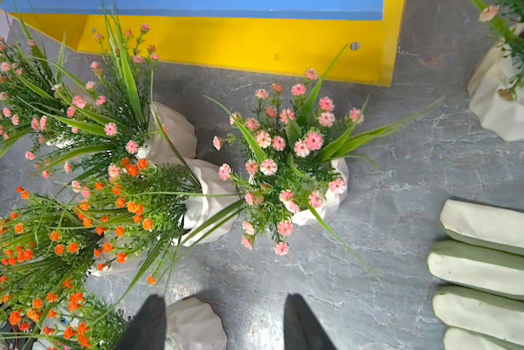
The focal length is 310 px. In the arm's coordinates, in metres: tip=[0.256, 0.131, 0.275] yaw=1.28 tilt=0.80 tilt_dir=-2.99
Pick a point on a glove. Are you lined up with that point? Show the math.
Glove: at (504, 300)
Where the gripper would land if lowered straight down: (325, 249)
Offset right in the image ≈ 0.139 m
Offset up in the image ≈ -0.032 m
Image right, in the arm's axes = (cos(yaw), sin(yaw)) = (cos(1.28), sin(1.28)) = (0.287, 0.958)
Image up, in the arm's axes = (-sin(yaw), cos(yaw)) = (-0.958, 0.287)
Move = offset right × image right + offset up × image up = 0.139 × (0.287, 0.958) + (-0.032) × (-0.958, 0.287) = (0.071, 0.124) m
Target = tip + move = (0.256, 0.131) + (0.071, 0.124) = (0.327, 0.255) m
Distance to move = √(0.071² + 0.124²) = 0.143 m
Lined up (within 0.02 m)? 0.143 ≥ 0.02, so no
